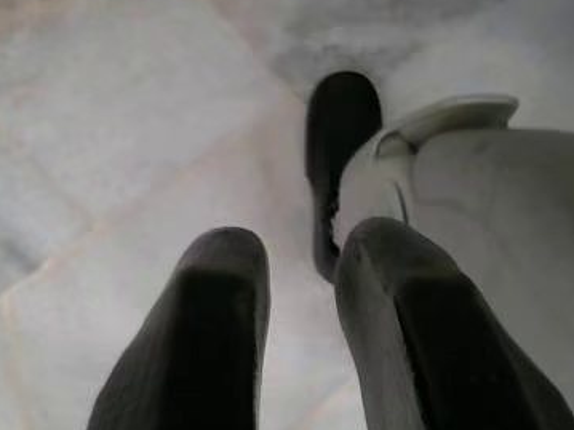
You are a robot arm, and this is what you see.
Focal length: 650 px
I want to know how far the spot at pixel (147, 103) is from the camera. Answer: approximately 63.7 centimeters
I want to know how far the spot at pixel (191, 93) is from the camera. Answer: approximately 63.5 centimeters
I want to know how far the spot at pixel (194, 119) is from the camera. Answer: approximately 63.9 centimeters
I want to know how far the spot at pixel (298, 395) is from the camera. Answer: approximately 68.1 centimeters
